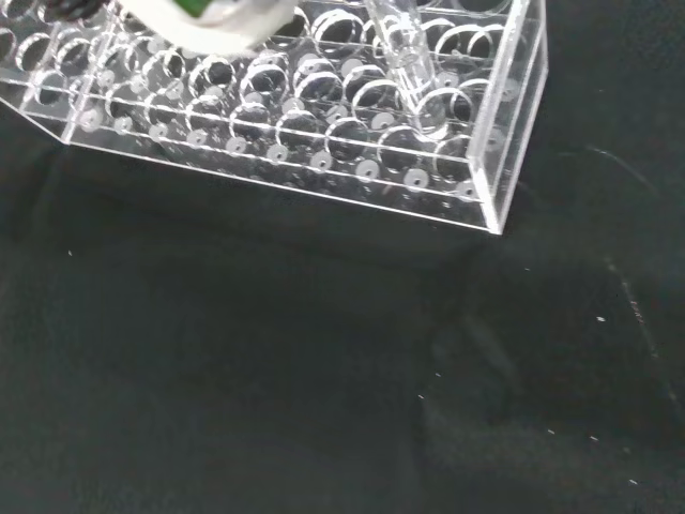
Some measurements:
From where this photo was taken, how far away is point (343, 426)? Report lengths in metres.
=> 0.27 m
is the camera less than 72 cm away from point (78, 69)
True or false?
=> True
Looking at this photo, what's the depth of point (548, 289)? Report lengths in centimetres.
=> 26 cm
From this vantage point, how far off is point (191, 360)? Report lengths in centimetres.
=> 30 cm
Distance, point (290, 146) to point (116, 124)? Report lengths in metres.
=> 0.10 m
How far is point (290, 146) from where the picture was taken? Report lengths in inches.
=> 12 in
